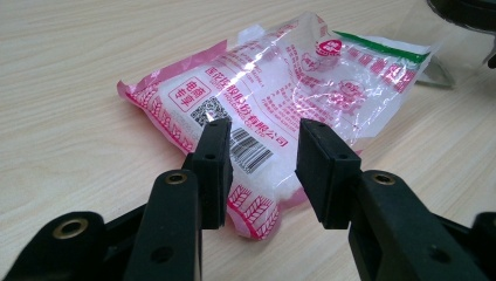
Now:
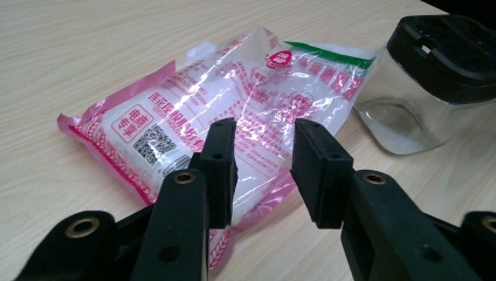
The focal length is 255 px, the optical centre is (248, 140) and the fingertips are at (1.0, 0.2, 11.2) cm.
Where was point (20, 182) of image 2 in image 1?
[80, 141]
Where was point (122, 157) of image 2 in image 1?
[177, 125]
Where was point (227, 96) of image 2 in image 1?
[280, 77]
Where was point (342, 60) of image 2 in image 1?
[393, 53]
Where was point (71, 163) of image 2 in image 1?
[129, 127]
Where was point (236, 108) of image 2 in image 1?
[287, 90]
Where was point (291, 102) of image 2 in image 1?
[342, 89]
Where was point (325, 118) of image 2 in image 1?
[376, 108]
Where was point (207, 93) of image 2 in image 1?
[262, 71]
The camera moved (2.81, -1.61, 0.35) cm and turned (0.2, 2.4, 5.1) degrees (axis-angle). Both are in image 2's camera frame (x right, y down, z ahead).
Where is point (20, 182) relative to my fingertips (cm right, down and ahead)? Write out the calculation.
Match in image 1: (80, 141)
Lens distortion: small
With the camera's turn undone = (80, 141) rotated by (-0.2, -2.4, -5.1) degrees = (65, 158)
Disparity in x = 65 - 20 = 45 px
Pixels from centre = 65 - 248 = -183 px
Depth = (focal length × move right - pixels from centre × move ahead) / disparity = (255 × 2.81 - (-183) × 0.35) / 45 = (716.55 - (-64.05)) / 45 = 780.6 / 45 = 17.3 cm
Right of the camera = (x - centre x) × depth / focal length = (20 - 248) × 17.3 / 255 = -15.5 cm
Down from the camera = (y - centre y) × depth / focal length = (182 - 140) × 17.3 / 255 = 2.8 cm
Offset = (right, down, depth) - fingertips = (-15.5, 2.8, 17.3) - (1.0, 0.2, 11.2) = (-16.5, 2.6, 6.1) cm
Between the fingers? no
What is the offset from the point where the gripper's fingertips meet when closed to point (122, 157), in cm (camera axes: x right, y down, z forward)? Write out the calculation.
Match in image 1: (177, 125)
Lens distortion: small
With the camera's turn undone = (177, 125) rotated by (-0.2, -2.4, -5.1) degrees = (164, 133)
Disparity in x = 164 - 122 = 42 px
Pixels from centre = 164 - 248 = -84 px
Depth = (focal length × move right - pixels from centre × move ahead) / disparity = (255 × 2.81 - (-84) × 0.35) / 42 = (716.55 - (-29.4)) / 42 = 745.95 / 42 = 17.8 cm
Right of the camera = (x - centre x) × depth / focal length = (122 - 248) × 17.8 / 255 = -8.8 cm
Down from the camera = (y - centre y) × depth / focal length = (157 - 140) × 17.8 / 255 = 1.2 cm
Offset = (right, down, depth) - fingertips = (-8.8, 1.2, 17.8) - (1.0, 0.2, 11.2) = (-9.8, 1.0, 6.6) cm
Between the fingers? no
